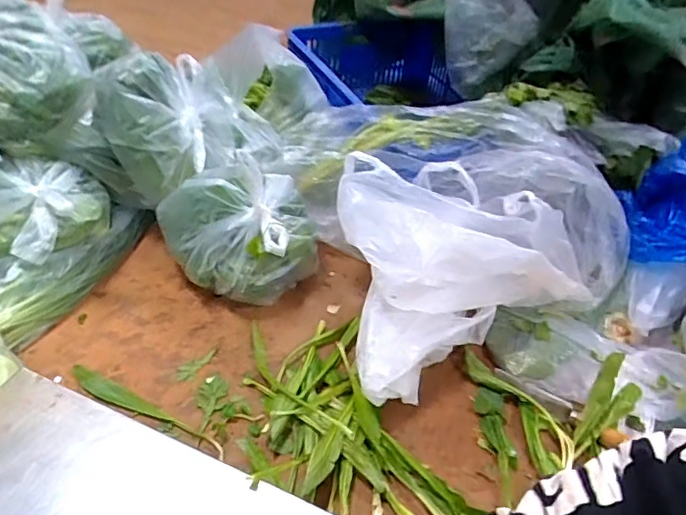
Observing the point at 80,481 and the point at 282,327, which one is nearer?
the point at 80,481

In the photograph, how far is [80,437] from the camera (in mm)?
471

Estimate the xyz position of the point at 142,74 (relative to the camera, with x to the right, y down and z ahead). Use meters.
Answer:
(-0.287, -0.263, 0.743)

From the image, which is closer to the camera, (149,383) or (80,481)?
(80,481)

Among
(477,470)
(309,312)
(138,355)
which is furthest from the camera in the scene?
(309,312)

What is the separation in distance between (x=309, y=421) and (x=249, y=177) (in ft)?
1.091

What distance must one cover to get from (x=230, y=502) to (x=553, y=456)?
1.328 ft

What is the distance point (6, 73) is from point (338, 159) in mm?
478

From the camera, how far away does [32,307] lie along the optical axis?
692 mm

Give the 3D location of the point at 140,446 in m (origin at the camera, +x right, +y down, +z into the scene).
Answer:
(-0.182, 0.171, 0.467)

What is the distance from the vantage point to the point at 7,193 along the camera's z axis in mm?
676

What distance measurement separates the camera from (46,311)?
706 mm

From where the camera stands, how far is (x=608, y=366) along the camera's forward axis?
2.174 feet

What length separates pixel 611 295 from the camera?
0.796 metres

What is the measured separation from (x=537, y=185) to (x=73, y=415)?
0.653 m

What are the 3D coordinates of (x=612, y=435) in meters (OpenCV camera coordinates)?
(0.345, 0.227, 0.662)

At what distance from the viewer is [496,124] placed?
83.7 centimetres

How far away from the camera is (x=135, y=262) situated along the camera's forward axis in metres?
0.846

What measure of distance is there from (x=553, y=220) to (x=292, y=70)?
1.761ft

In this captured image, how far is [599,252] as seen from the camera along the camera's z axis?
2.550 ft

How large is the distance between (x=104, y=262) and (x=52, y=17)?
0.383 metres

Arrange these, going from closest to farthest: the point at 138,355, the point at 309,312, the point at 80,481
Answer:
the point at 80,481 → the point at 138,355 → the point at 309,312
